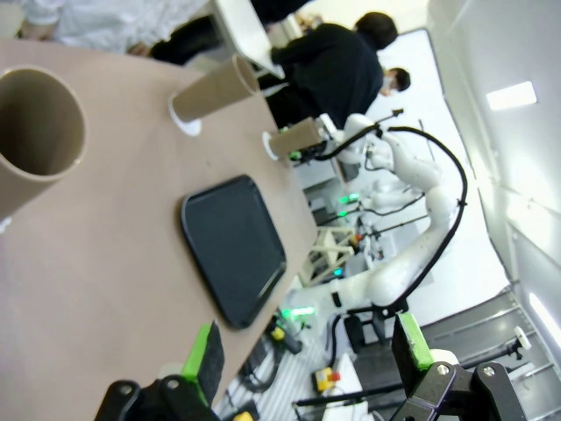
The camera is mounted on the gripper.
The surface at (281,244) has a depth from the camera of 87.2 centimetres.
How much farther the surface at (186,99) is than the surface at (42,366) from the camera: 34.5 centimetres.
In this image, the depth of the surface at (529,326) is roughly 285.5 centimetres.
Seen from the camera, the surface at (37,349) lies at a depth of 22.9 centimetres.
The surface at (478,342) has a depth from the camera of 315.1 centimetres.
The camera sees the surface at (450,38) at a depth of 277.7 centimetres.
